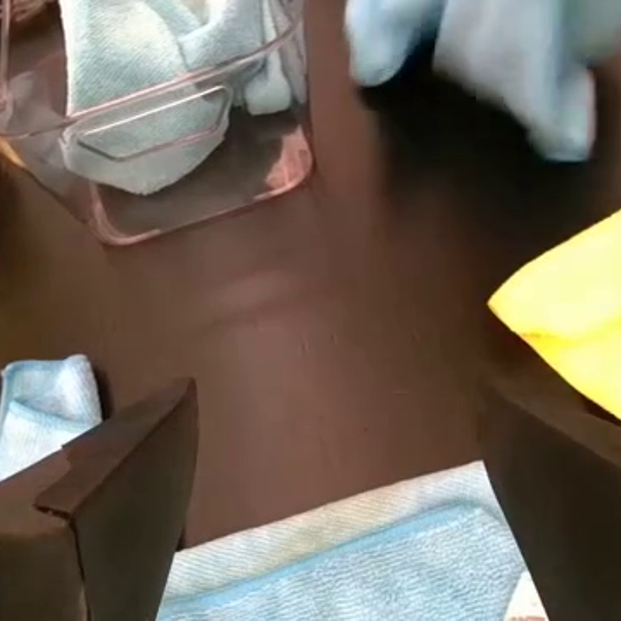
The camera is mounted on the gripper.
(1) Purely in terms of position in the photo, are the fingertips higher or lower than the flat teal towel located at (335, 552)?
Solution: higher
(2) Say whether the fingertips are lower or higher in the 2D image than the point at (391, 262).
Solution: lower
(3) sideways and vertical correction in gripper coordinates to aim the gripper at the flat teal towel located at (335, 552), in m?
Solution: right 0.010m, then down 0.116m
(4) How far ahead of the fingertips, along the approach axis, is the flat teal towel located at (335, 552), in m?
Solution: approx. 0.088m
